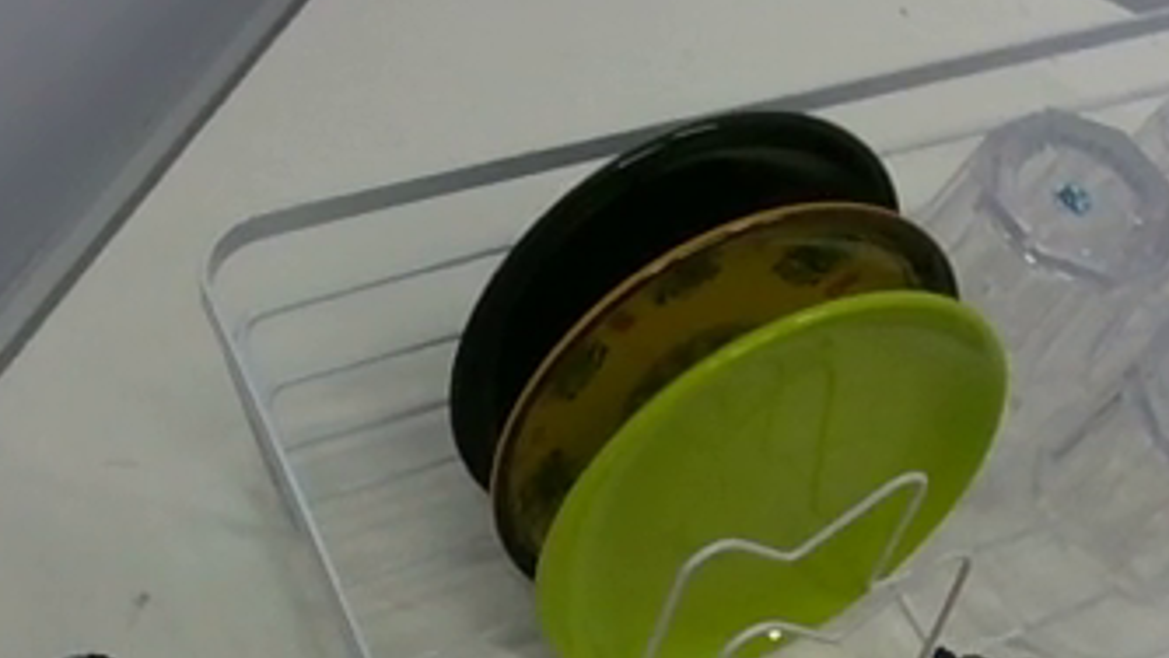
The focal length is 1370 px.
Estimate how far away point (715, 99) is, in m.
0.56
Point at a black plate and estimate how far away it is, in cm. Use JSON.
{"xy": [715, 173], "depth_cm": 35.6}
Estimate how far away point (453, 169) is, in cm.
51.4
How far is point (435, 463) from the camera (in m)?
0.46
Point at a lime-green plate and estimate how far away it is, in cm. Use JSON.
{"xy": [855, 393], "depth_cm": 35.8}
